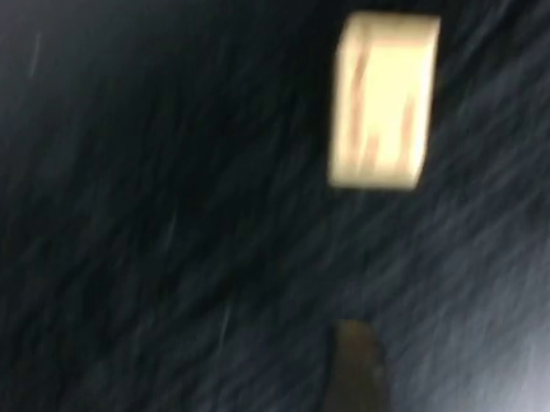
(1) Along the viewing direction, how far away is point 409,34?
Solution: 19 cm
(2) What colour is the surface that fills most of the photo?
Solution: Black
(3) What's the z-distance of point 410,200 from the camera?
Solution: 20 cm
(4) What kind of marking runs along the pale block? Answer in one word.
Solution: Streaks
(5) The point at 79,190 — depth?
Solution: 20 cm
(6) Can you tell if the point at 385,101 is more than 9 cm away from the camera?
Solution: yes
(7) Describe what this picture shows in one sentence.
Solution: A blurry view of a pale yellow rectangular block with brownish streaks on a dark, textured surface, with part of a dim brownish object at the bottom edge.
